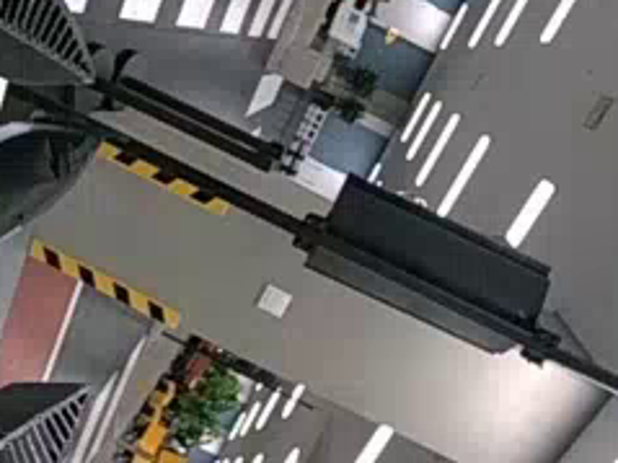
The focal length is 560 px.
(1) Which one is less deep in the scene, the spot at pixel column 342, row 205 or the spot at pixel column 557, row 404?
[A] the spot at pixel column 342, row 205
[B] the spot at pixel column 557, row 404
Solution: [A] the spot at pixel column 342, row 205
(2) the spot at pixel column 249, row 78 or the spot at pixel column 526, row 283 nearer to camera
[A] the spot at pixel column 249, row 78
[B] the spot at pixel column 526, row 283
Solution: [B] the spot at pixel column 526, row 283
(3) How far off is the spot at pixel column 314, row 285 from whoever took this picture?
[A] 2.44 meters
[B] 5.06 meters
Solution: [A] 2.44 meters
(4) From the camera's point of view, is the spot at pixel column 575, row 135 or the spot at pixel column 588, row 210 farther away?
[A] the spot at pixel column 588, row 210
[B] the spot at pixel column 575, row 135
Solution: [B] the spot at pixel column 575, row 135
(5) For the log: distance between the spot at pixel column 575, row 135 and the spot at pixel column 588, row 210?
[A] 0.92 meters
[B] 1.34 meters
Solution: [A] 0.92 meters
